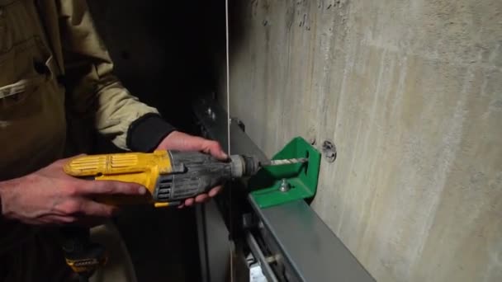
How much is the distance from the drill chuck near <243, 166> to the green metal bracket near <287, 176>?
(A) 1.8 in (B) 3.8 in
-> (B)
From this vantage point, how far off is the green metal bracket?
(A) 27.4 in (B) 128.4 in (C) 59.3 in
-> (A)
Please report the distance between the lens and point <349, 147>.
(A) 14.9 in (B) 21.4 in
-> (B)
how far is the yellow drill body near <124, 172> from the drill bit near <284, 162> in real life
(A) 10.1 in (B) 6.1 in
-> (A)
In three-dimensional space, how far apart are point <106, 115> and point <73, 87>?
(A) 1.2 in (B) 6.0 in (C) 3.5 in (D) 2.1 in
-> (C)
